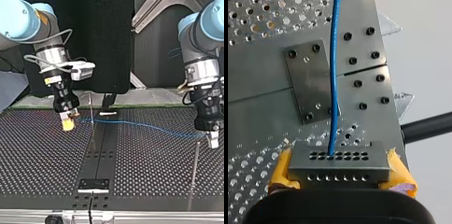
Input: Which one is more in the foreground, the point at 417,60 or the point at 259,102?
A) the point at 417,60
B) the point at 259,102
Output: B
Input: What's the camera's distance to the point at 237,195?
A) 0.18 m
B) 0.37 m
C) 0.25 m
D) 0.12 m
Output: B
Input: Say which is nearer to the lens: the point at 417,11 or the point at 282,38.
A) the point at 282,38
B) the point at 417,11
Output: A
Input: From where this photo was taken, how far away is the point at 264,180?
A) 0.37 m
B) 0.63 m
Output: A
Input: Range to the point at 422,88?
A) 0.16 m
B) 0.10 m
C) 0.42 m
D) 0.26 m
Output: C
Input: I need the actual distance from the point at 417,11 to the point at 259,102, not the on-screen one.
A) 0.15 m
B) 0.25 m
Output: B
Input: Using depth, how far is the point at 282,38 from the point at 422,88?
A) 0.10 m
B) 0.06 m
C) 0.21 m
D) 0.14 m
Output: C
